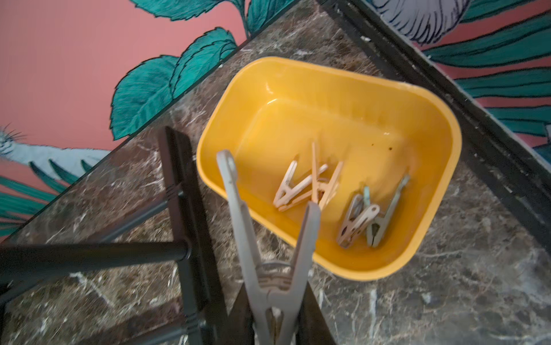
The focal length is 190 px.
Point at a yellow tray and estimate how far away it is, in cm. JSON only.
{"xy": [379, 125], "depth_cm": 21.8}
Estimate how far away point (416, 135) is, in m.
0.192
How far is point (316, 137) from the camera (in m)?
0.252
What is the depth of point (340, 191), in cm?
22.7
